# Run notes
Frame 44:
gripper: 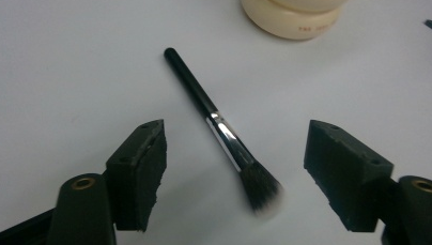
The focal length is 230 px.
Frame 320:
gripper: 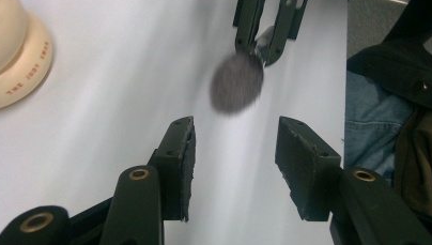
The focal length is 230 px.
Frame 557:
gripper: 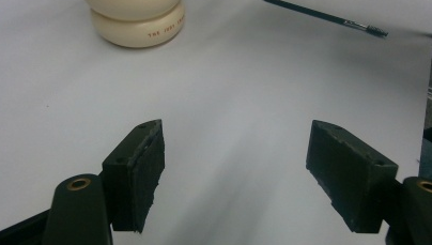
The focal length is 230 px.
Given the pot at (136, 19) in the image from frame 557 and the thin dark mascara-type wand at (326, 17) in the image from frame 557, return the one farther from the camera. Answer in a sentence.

The thin dark mascara-type wand is farther.

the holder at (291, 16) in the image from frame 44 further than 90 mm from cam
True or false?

true

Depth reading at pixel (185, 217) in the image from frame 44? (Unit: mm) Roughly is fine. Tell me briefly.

Depth: 150 mm.

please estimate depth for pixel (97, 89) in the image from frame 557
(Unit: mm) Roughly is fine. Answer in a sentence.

It's about 219 mm away.

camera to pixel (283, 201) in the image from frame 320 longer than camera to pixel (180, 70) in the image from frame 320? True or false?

false

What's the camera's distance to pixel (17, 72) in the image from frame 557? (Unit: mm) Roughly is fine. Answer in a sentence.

It's about 223 mm away.

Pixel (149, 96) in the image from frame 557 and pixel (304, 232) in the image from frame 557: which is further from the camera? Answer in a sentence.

The farther one is pixel (149, 96) in the image from frame 557.

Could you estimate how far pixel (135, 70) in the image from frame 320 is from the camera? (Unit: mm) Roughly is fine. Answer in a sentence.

It's about 215 mm away.

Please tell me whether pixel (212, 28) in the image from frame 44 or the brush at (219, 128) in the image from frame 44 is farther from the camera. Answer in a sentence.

My answer is pixel (212, 28) in the image from frame 44.

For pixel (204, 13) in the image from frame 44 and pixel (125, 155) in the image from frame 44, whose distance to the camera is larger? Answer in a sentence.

Pixel (204, 13) in the image from frame 44, it's more distant.

